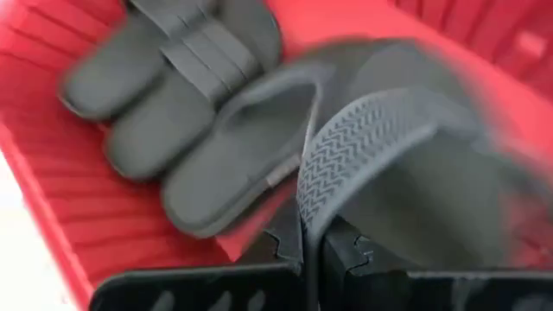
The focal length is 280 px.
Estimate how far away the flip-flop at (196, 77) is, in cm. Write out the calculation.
Actual span ≈ 23.9 cm
Edges: (110, 163), (252, 22)
Span in the image = sqrt((252 - 110)^2 + (163 - 22)^2) = 200 px
Depth = focal length * actual span / span in the image = 280 * 23.9 / 200 = 33.5 cm
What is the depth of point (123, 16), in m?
0.35
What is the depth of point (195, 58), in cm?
31.0
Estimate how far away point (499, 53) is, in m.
0.28
